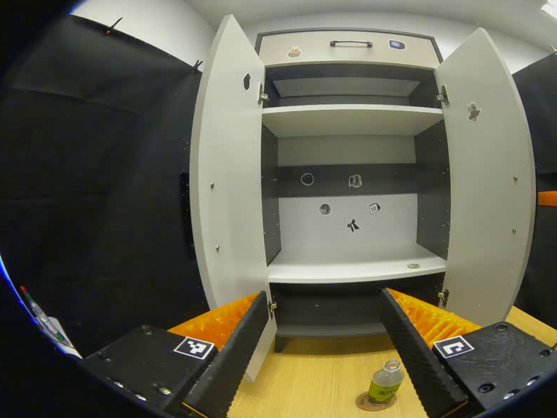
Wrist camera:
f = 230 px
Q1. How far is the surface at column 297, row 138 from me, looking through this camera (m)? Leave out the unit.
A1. 0.750

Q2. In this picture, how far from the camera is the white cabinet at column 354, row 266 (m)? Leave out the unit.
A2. 0.576

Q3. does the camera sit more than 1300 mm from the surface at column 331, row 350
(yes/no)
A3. no

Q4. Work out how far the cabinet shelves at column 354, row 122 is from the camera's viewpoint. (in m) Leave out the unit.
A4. 0.573

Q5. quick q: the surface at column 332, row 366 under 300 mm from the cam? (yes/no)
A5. no

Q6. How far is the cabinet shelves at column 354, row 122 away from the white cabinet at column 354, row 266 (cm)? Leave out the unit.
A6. 45.6

